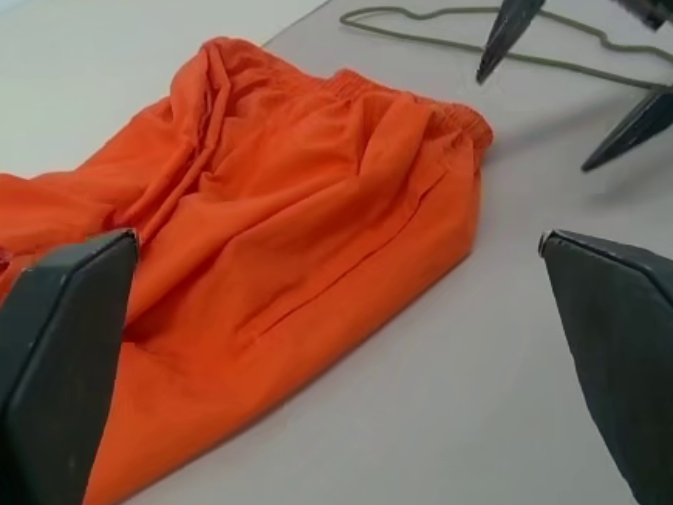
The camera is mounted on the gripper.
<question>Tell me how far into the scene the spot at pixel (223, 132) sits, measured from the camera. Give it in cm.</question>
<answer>40.0 cm</answer>
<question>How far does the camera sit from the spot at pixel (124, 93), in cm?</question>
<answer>48.4 cm</answer>
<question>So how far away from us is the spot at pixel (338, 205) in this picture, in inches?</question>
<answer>11.8 in</answer>
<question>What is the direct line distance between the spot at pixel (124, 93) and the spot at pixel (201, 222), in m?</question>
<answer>0.239 m</answer>
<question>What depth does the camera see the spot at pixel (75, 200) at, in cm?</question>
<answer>29.4 cm</answer>
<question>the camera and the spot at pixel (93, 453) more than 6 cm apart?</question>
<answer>Yes</answer>
